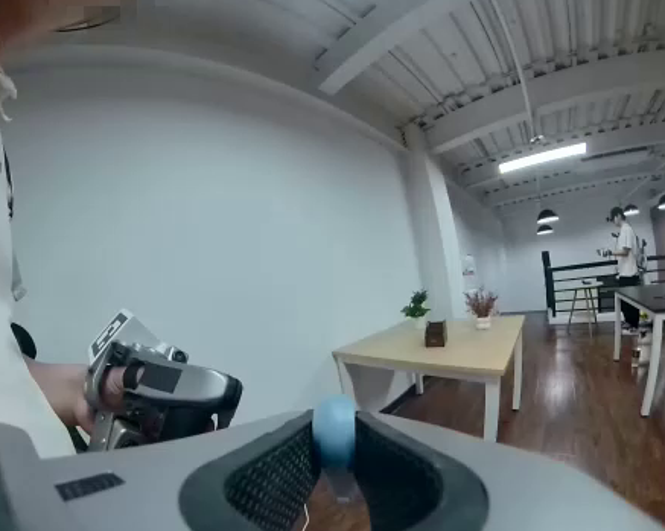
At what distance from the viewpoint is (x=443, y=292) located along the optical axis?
2239mm

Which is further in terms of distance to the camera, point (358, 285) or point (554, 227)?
point (554, 227)

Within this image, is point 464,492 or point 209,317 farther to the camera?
point 209,317

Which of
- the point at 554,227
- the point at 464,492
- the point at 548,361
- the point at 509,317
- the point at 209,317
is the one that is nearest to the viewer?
the point at 464,492

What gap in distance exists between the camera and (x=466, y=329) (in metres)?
1.297

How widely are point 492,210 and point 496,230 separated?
1.551ft

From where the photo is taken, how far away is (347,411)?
88mm

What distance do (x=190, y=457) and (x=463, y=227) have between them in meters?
4.264

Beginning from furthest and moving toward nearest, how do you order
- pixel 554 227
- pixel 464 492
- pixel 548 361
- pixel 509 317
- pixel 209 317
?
pixel 554 227
pixel 548 361
pixel 509 317
pixel 209 317
pixel 464 492

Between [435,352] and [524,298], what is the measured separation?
489.2 centimetres

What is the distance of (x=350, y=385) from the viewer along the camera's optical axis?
1.414 metres

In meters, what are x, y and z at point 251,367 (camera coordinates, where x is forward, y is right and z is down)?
(1.078, -0.423, 0.516)

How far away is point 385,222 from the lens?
2.038m

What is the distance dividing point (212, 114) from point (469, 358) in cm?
188.9

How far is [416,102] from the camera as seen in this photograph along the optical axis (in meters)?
2.239

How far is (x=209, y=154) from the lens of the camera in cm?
115.2

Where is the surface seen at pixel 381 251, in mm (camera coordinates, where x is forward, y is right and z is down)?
(1910, 408, -120)

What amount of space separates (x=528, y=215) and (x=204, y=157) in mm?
5830

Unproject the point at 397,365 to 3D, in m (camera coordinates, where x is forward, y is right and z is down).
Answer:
(1.055, 0.330, 0.503)

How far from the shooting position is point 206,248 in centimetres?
106.7

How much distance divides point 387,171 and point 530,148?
2638mm

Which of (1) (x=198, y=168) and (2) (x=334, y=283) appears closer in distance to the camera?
(1) (x=198, y=168)

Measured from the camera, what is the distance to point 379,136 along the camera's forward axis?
7.215ft
